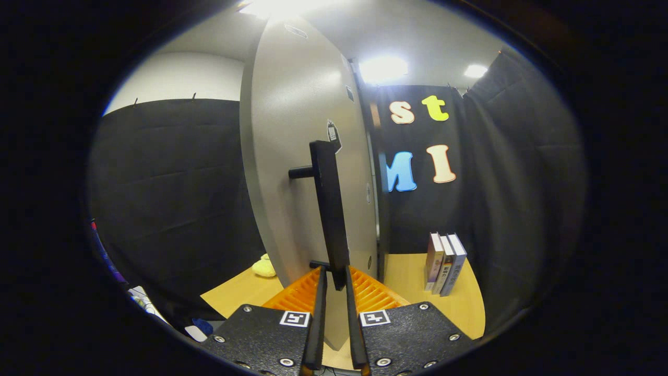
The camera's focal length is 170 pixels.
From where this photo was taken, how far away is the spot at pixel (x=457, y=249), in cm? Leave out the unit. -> 38.8
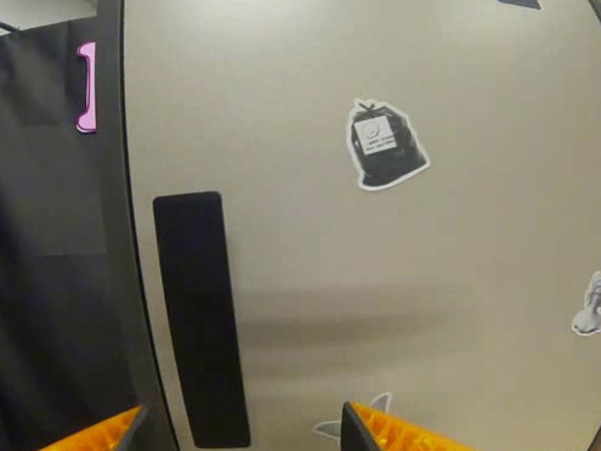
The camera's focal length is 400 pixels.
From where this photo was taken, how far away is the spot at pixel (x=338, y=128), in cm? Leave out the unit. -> 19.6
